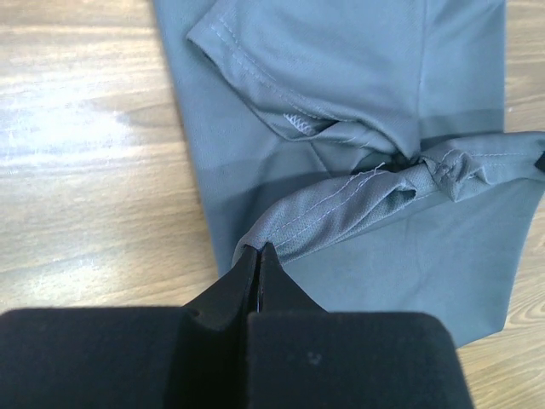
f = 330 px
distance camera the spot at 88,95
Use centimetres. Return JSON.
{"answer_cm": 16.4}

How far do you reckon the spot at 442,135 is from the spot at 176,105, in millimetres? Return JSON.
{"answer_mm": 176}

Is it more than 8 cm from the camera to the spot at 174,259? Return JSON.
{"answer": true}

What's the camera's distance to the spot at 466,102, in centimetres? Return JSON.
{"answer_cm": 23.1}

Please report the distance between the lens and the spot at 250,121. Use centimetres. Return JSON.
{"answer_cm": 18.7}

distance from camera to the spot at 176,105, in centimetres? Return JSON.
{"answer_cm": 17.7}

